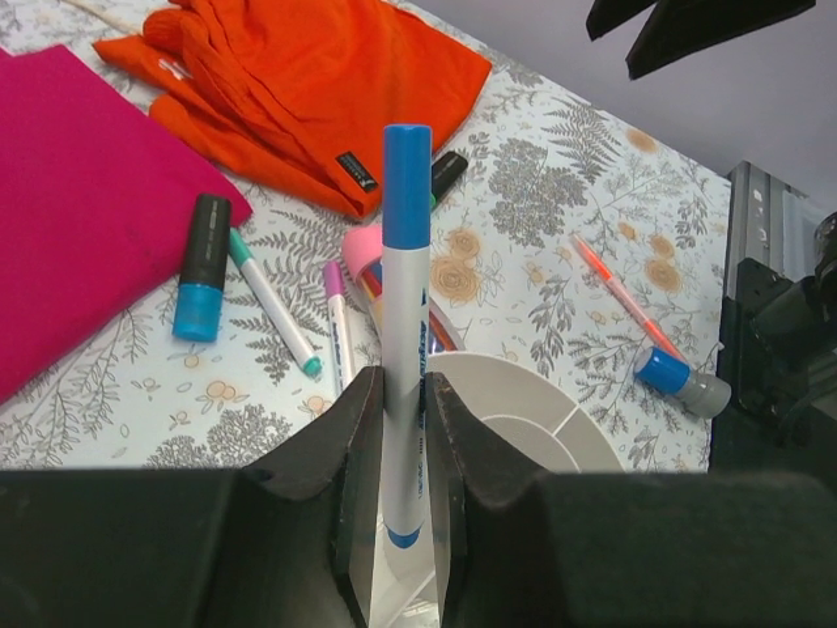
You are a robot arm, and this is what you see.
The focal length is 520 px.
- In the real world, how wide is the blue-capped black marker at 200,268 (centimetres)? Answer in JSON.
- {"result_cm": 2.5}
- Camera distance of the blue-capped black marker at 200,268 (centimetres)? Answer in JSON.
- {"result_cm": 32.4}
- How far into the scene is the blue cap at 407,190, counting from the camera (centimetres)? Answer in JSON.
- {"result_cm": 12.7}
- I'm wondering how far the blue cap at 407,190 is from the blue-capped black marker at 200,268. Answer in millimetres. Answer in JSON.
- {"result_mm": 236}
